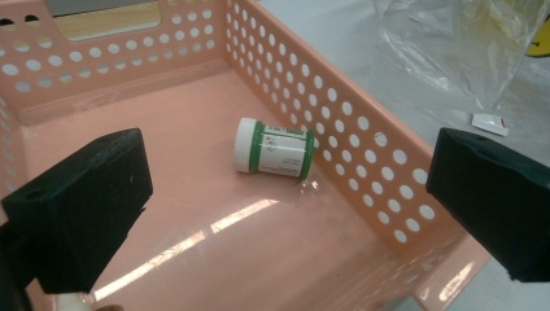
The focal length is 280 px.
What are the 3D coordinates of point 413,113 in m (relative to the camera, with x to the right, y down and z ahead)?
(0.142, -0.044, 0.288)

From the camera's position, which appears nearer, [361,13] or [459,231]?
[459,231]

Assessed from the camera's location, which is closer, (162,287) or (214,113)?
(162,287)

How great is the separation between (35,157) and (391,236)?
26.7 centimetres

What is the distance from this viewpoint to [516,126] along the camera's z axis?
0.953ft

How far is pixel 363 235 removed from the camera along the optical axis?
198mm

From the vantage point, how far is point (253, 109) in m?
0.266

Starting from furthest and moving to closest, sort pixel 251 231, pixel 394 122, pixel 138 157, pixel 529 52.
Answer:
1. pixel 529 52
2. pixel 251 231
3. pixel 394 122
4. pixel 138 157

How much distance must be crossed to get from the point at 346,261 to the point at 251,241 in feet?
0.213

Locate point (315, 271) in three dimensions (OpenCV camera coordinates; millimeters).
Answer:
(26, 74, 180)

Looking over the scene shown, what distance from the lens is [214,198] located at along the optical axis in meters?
0.206

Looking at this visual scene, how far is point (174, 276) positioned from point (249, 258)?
0.047m

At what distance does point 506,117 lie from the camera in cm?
29.8

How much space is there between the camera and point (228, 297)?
16.6 cm

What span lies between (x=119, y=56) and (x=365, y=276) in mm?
269

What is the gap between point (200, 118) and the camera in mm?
254

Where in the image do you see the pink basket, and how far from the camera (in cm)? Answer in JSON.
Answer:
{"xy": [214, 219], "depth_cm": 19.6}

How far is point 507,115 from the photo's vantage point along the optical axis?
11.77 inches
